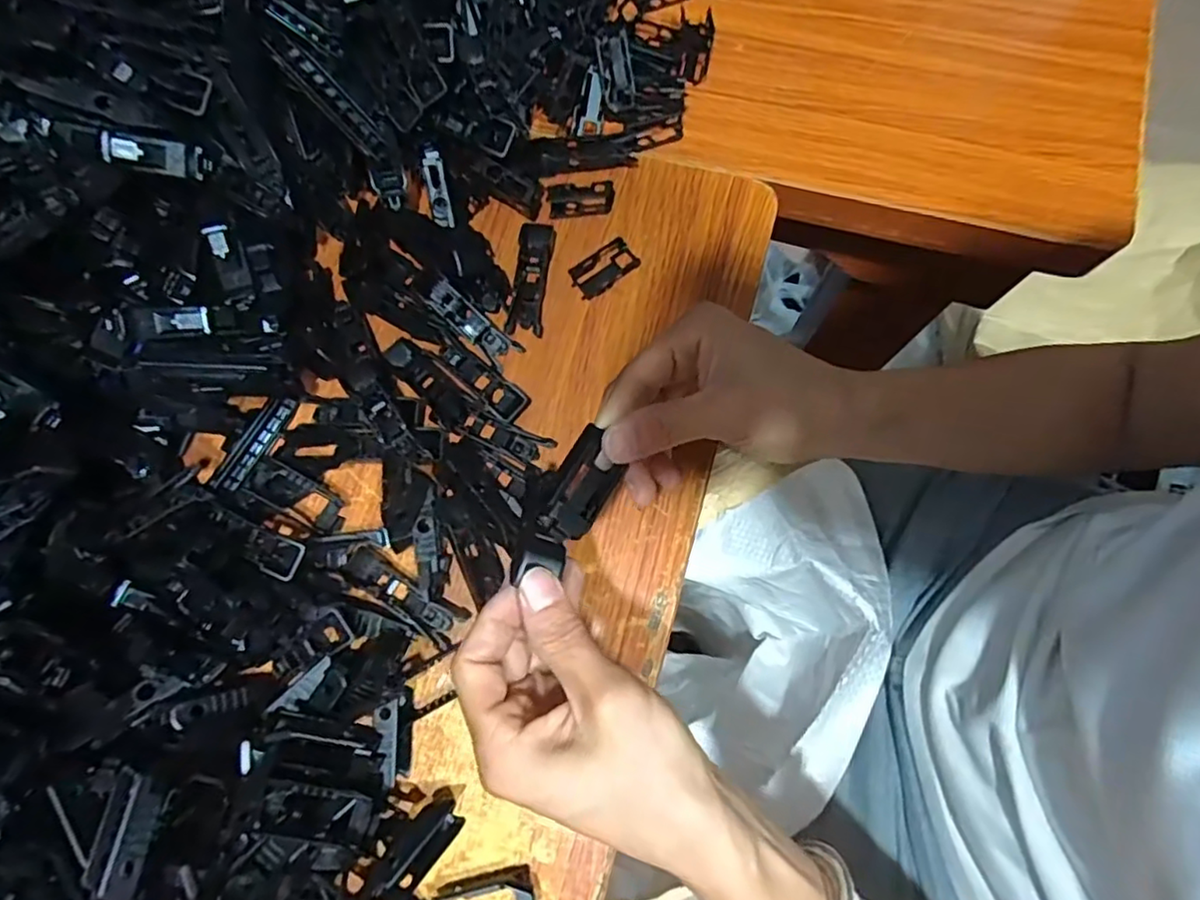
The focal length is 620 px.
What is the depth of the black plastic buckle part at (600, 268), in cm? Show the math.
Endpoints: (573, 287), (629, 248)
True size ≈ 4.0 cm
Apparent size = sqrt((629 - 573)^2 + (287 - 248)^2) = 68 px
Distance = focal length * true size / apparent size = 620 * 4.0 / 68 = 36.5 cm
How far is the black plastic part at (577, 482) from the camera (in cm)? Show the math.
Endpoints: (603, 431), (542, 525)
True size ≈ 4.6 cm
Apparent size = sqrt((603 - 542)^2 + (525 - 431)^2) = 112 px
Distance = focal length * true size / apparent size = 620 * 4.6 / 112 = 25.5 cm
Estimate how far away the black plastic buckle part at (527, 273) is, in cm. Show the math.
Endpoints: (538, 222), (524, 329)
True size ≈ 6.3 cm
Apparent size = sqrt((538 - 524)^2 + (329 - 222)^2) = 108 px
Distance = focal length * true size / apparent size = 620 * 6.3 / 108 = 36.2 cm
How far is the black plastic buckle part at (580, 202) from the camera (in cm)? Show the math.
Endpoints: (547, 200), (615, 194)
True size ≈ 4.0 cm
Apparent size = sqrt((615 - 547)^2 + (200 - 194)^2) = 68 px
Distance = focal length * true size / apparent size = 620 * 4.0 / 68 = 36.5 cm
